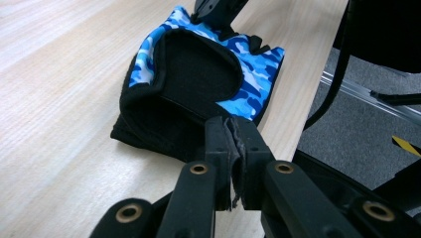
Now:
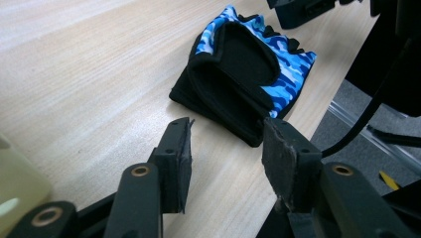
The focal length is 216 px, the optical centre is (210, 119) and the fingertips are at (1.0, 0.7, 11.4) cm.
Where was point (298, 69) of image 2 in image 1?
[263, 73]
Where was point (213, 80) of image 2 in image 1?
[160, 111]
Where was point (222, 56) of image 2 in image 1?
[166, 79]
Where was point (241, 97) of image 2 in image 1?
[196, 124]
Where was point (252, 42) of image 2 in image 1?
[207, 48]
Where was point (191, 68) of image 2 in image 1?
[124, 108]
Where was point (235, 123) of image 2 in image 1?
[188, 156]
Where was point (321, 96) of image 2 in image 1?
[304, 88]
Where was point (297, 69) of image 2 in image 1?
[262, 73]
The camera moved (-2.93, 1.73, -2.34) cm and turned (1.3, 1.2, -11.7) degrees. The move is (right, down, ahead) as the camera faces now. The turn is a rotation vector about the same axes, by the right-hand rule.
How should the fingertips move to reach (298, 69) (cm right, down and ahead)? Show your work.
Match in image 1: (263, 73)
Lens distortion: small
With the camera's turn undone = (263, 73) rotated by (-1.3, -1.2, 11.7) degrees = (266, 89)
Disparity in x = 266 - 298 = -32 px
Pixels from centre = 266 - 210 = 56 px
Depth = (focal length * move right - pixels from centre * move ahead) / disparity = (216 * (-2.93) - 56 * (-2.34)) / (-32) = (-632.88 - (-131.04)) / (-32) = -501.84 / (-32) = 15.7 cm
Right of the camera = (x - centre x) * depth / focal length = (298 - 210) * 15.7 / 216 = 6.4 cm
Down from the camera = (y - centre y) * depth / focal length = (69 - 119) * 15.7 / 216 = -3.6 cm
Offset = (right, down, depth) - fingertips = (6.4, -3.6, 15.7) - (1.0, 0.7, 11.4) = (5.4, -4.3, 4.3) cm
Would the fingertips close on that exact spot? no
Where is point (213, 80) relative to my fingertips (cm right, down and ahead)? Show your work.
Match in image 1: (160, 111)
Lens distortion: small
With the camera's turn undone = (160, 111) rotated by (-1.3, -1.2, 11.7) degrees = (157, 105)
Disparity in x = 157 - 213 = -56 px
Pixels from centre = 157 - 210 = -53 px
Depth = (focal length * move right - pixels from centre * move ahead) / disparity = (216 * (-2.93) - (-53) * (-2.34)) / (-56) = (-632.88 - 124.02) / (-56) = -756.9 / (-56) = 13.5 cm
Right of the camera = (x - centre x) * depth / focal length = (213 - 210) * 13.5 / 216 = 0.2 cm
Down from the camera = (y - centre y) * depth / focal length = (80 - 119) * 13.5 / 216 = -2.4 cm
Offset = (right, down, depth) - fingertips = (0.2, -2.4, 13.5) - (1.0, 0.7, 11.4) = (-0.8, -3.1, 2.1) cm
Would the fingertips close on that exact spot? no
